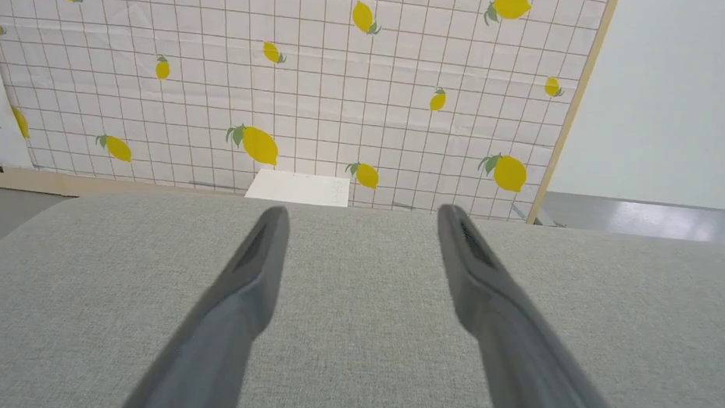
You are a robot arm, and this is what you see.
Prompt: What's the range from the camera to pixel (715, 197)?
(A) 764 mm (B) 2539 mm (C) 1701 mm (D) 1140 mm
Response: D

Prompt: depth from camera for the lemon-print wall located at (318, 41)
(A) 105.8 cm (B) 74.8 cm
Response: B

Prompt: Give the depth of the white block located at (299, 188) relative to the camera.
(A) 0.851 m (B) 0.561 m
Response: A

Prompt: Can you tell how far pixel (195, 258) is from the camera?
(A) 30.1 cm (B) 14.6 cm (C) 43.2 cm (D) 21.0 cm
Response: A

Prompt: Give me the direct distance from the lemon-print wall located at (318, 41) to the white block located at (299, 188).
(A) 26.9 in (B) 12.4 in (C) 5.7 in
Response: B

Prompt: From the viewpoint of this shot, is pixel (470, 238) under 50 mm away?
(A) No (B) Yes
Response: A

